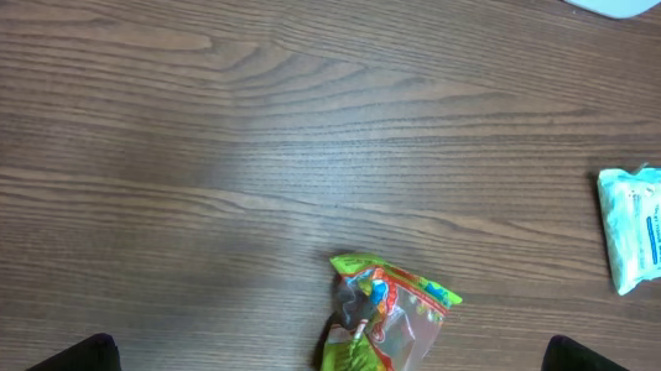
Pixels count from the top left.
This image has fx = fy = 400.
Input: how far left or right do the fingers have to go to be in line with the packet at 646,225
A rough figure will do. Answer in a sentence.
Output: With respect to the gripper tips, the lateral displacement of the packet at 646,225 is 31 cm right.
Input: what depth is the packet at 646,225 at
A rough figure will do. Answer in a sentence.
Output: The depth at the packet at 646,225 is 39 cm.
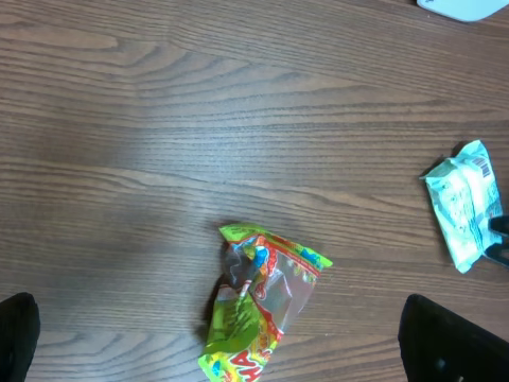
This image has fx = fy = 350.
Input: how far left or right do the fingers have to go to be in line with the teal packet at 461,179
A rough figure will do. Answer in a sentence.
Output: With respect to the gripper tips, the lateral displacement of the teal packet at 461,179 is 28 cm right.
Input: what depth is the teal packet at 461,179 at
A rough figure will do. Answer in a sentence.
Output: The depth at the teal packet at 461,179 is 38 cm.
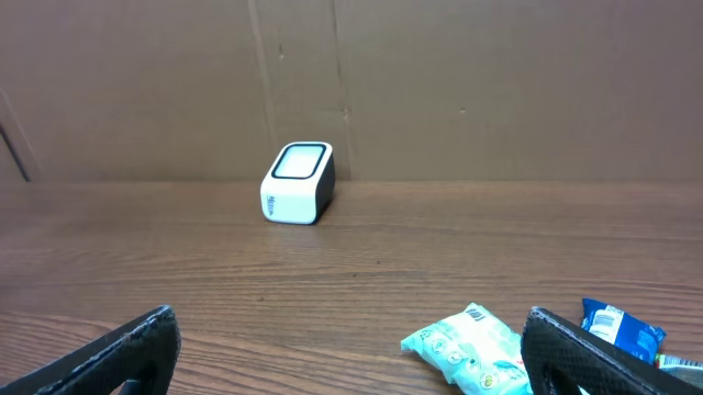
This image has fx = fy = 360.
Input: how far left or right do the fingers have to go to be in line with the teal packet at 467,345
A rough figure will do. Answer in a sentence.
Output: With respect to the gripper tips, the lateral displacement of the teal packet at 467,345 is 9 cm right.
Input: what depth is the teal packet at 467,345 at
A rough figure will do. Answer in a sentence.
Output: The depth at the teal packet at 467,345 is 26 cm.
